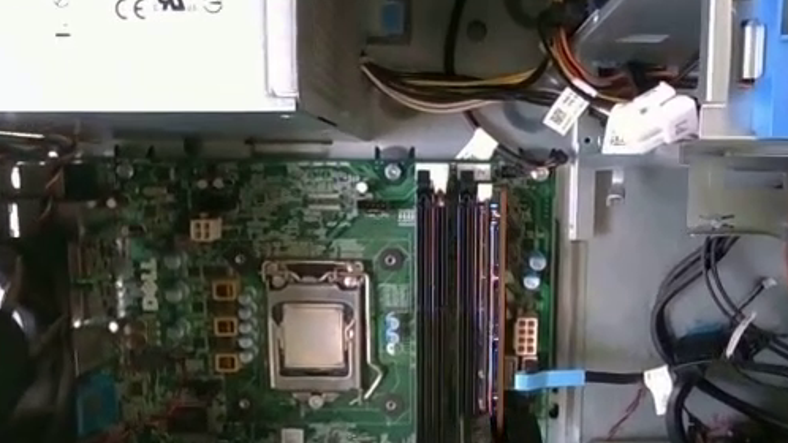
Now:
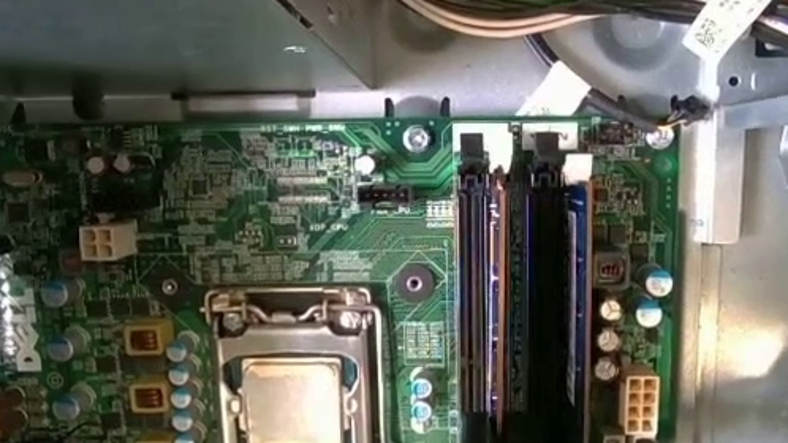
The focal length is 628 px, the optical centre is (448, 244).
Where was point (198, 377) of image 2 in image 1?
[255, 316]
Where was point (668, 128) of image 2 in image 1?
[545, 169]
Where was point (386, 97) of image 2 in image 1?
[376, 145]
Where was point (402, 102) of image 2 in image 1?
[385, 149]
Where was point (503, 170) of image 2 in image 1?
[443, 191]
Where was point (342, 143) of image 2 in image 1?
[348, 173]
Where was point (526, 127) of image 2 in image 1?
[459, 166]
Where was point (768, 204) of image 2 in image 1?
[615, 216]
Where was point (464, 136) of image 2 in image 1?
[419, 171]
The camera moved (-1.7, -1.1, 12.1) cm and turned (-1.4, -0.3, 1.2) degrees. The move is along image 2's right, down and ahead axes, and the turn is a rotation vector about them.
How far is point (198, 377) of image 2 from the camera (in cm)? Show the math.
Same point in image 1: (255, 316)
Lens distortion: small
Corrected for the turn = (255, 316) rotated by (1.4, 0.3, -1.2) degrees = (260, 304)
Disparity in y = 304 − 377 = -73 px
Pixels from centre = 304 − 244 = 60 px
Depth = (focal length × move down − pixels from centre × move ahead) / disparity = (628 × (-1.1) − 60 × 12.1) / (-73) = (-690.8 − 726) / (-73) = -1416.8 / (-73) = 19.4 cm
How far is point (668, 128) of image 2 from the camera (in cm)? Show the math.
Same point in image 1: (545, 169)
Lens distortion: small
Corrected for the turn = (545, 169) rotated by (1.4, 0.3, -1.2) degrees = (547, 151)
Disparity in x = 547 − 668 = -121 px
Pixels from centre = 547 − 448 = 99 px
Depth = (focal length × move right − pixels from centre × move ahead) / disparity = (628 × (-1.7) − 99 × 12.1) / (-121) = (-1067.6 − 1197.9) / (-121) = -2265.5 / (-121) = 18.7 cm
